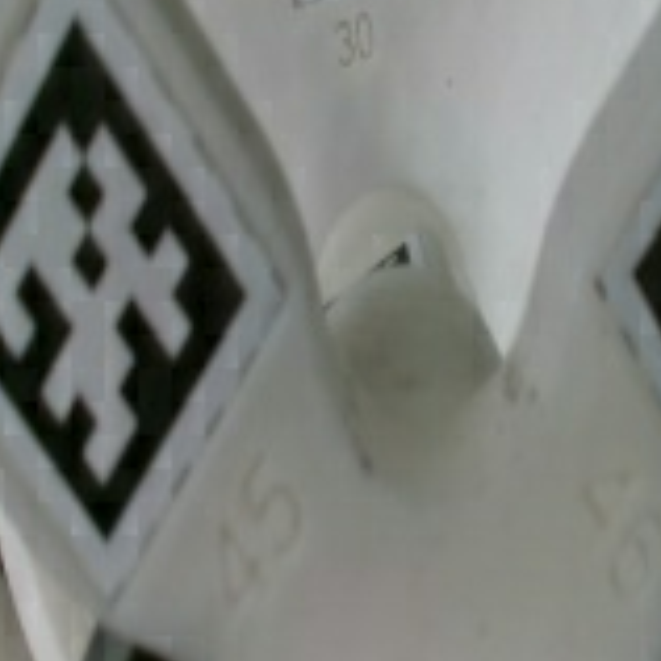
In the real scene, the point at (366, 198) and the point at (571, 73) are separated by four centimetres, point to point.
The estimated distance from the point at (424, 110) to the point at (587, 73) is three centimetres.
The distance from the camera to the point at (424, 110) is fourteen centimetres.
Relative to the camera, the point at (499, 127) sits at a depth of fourteen centimetres.
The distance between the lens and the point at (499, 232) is fourteen centimetres.
